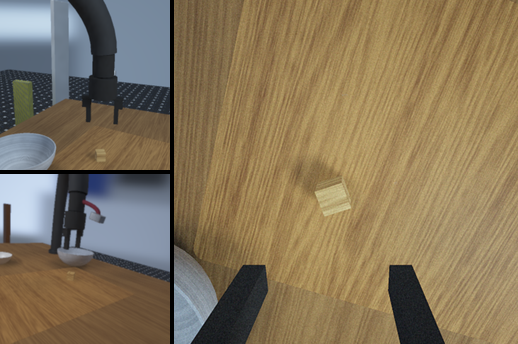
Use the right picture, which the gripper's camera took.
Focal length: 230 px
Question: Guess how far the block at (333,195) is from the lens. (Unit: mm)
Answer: 209 millimeters

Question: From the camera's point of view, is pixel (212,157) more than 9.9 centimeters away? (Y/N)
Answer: Y

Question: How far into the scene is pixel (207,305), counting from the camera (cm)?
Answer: 20.0 centimeters

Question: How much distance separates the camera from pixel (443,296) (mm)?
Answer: 269 millimeters

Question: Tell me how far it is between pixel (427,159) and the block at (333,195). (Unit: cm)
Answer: 9.9 centimeters

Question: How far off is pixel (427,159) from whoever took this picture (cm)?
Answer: 22.7 centimeters

